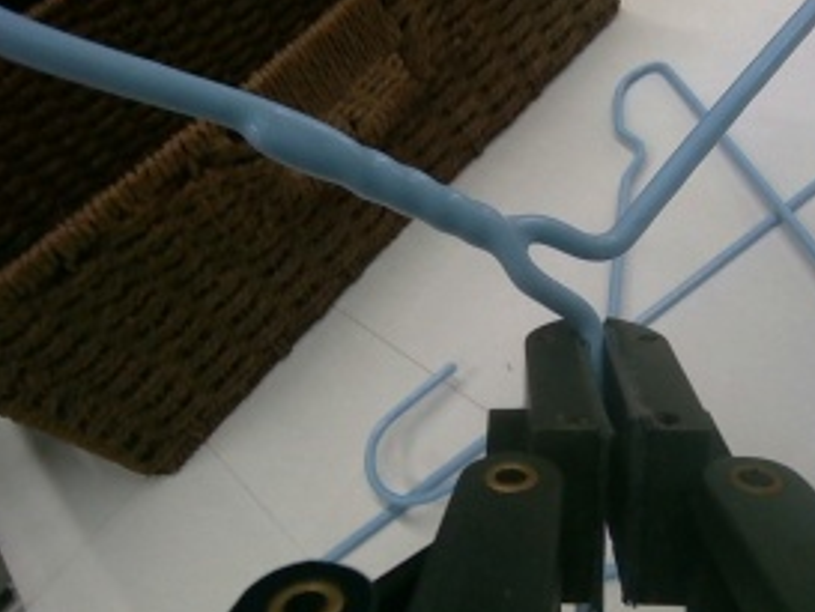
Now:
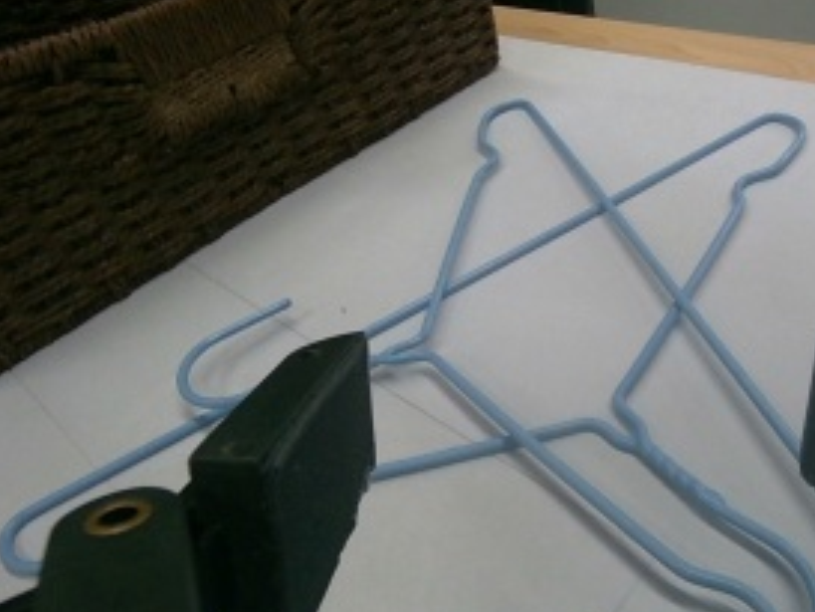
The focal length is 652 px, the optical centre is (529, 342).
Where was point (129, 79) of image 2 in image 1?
[258, 150]
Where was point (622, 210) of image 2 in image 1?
[803, 219]
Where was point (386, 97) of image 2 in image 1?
[506, 84]
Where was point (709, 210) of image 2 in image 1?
out of view
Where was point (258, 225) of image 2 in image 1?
[398, 257]
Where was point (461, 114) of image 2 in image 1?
[588, 86]
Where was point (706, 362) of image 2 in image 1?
out of view
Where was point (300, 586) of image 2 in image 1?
on the gripper
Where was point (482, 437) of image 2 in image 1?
hidden
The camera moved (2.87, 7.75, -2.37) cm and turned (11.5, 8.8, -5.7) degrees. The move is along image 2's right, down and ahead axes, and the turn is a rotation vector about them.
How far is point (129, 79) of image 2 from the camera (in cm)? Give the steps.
Match in image 1: (258, 150)
Lens distortion: small
Corrected for the turn = (258, 150) rotated by (-11.5, -8.8, 5.7) degrees = (162, 245)
Shift in y = 245 − 79 = 166 px
Pixels from centre = 245 − 342 = -97 px
Depth = (focal length × move down − pixels from centre × move ahead) ÷ shift = (652 × 7.75 − (-97) × (-2.37)) ÷ 166 = (5053 − 229.89) ÷ 166 = 4823.11 ÷ 166 = 29.1 cm
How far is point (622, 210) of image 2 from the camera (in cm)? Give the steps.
Match in image 1: (803, 219)
Lens distortion: small
Corrected for the turn = (803, 219) rotated by (-11.5, -8.8, 5.7) degrees = (692, 375)
Shift in y = 375 − 210 = 165 px
Pixels from centre = 375 − 342 = 33 px
Depth = (focal length × move down − pixels from centre × move ahead) ÷ shift = (652 × 7.75 − 33 × (-2.37)) ÷ 165 = (5053 − (-78.21)) ÷ 165 = 5131.21 ÷ 165 = 31.1 cm
